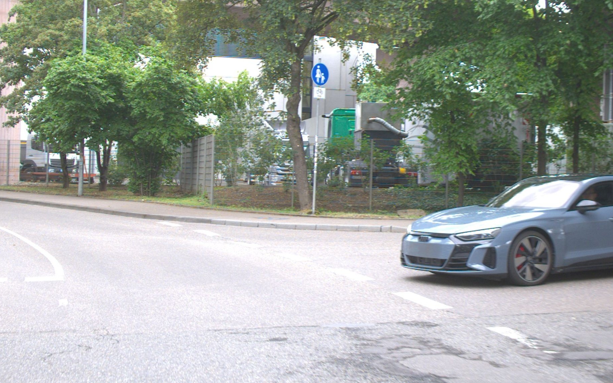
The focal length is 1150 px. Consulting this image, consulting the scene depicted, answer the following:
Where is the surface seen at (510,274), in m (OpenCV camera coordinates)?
(2.51, 1.01, 14.12)

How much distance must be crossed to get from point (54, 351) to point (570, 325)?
16.2 feet

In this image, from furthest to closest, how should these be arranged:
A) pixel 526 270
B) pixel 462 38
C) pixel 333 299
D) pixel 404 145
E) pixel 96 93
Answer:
pixel 404 145, pixel 96 93, pixel 462 38, pixel 526 270, pixel 333 299

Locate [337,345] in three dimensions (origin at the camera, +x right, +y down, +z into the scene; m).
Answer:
(0.27, 1.34, 10.02)

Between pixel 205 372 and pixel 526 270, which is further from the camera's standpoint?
pixel 526 270

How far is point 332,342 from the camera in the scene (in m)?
10.1

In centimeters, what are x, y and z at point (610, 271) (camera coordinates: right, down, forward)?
(423, 111, 1599)

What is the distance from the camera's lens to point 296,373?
28.5ft

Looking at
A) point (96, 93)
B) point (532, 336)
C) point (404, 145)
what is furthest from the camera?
point (404, 145)

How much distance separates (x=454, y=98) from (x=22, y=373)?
79.6 feet

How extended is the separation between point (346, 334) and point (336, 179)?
83.9 feet

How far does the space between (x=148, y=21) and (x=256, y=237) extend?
2474 cm

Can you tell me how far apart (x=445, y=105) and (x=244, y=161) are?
9.71 metres

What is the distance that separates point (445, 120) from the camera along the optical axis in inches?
1220

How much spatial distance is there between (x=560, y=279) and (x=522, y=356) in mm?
6204

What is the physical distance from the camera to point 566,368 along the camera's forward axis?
29.2ft

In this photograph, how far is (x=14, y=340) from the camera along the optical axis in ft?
34.0

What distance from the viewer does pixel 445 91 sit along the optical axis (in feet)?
101

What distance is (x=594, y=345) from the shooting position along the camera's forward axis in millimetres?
9830

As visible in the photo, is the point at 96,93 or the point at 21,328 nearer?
the point at 21,328

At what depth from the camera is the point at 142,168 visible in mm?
41798

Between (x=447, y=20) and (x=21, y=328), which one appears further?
(x=447, y=20)

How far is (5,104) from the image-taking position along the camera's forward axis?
53.7 meters
